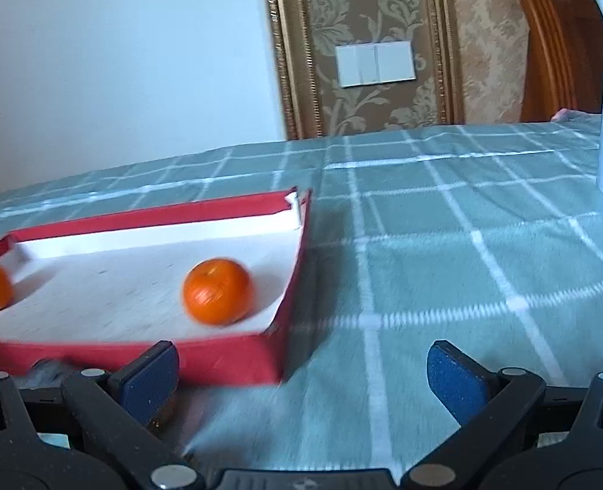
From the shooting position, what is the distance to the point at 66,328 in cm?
27.8

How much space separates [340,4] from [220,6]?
0.257 m

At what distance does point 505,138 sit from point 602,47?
735mm

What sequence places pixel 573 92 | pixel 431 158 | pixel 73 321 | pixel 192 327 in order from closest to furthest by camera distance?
pixel 192 327 < pixel 73 321 < pixel 431 158 < pixel 573 92

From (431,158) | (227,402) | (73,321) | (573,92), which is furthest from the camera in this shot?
(573,92)

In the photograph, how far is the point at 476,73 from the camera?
0.982m

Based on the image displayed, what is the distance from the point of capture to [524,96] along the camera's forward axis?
3.286ft

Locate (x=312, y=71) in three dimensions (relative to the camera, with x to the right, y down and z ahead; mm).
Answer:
(21, -354, 853)

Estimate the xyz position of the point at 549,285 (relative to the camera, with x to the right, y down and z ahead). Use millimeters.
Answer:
(159, 26, 251)

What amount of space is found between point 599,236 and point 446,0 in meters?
0.793

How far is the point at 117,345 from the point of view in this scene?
0.664 ft

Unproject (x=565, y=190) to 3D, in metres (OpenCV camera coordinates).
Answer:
(0.262, -0.053, 0.380)

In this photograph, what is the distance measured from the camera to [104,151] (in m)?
0.916

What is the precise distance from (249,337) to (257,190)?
0.316 m

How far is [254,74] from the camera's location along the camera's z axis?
0.919 meters

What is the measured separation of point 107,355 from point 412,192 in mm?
320

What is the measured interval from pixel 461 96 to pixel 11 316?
1004 millimetres

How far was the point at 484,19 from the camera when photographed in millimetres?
932

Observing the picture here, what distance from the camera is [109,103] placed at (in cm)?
87.7

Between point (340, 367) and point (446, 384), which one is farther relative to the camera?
point (340, 367)

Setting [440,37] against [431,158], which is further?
[440,37]

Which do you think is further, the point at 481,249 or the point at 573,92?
the point at 573,92

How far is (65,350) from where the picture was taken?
20.5cm
